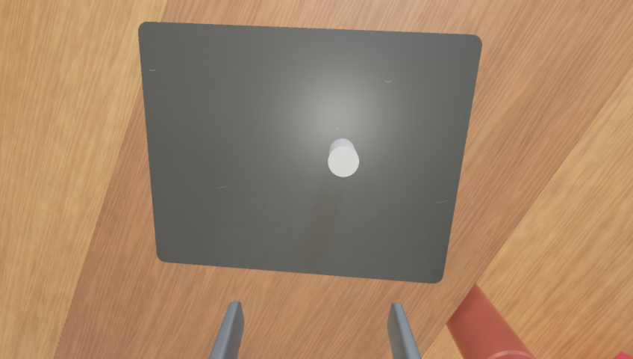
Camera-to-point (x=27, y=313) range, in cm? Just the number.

125.2

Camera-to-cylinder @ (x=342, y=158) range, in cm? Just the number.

30.0

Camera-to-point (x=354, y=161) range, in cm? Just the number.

30.0

